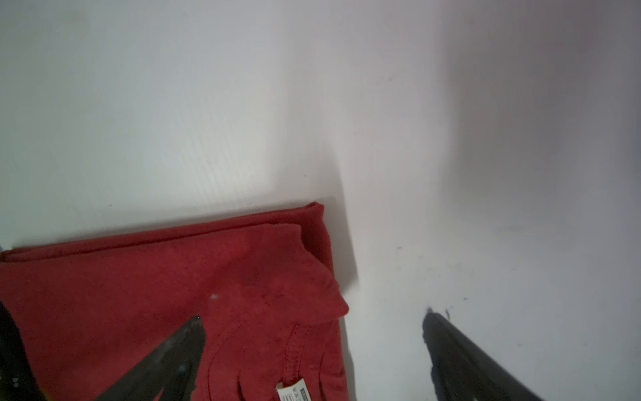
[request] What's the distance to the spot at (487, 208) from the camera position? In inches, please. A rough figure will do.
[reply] Around 5 inches
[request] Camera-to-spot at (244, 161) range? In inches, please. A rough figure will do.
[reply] Around 5 inches
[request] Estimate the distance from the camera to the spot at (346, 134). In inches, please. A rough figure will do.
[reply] Around 5 inches
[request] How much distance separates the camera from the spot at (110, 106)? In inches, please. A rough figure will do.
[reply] Around 5 inches
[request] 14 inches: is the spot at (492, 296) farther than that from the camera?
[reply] No
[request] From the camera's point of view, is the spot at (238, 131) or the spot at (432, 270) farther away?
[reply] The spot at (432, 270)
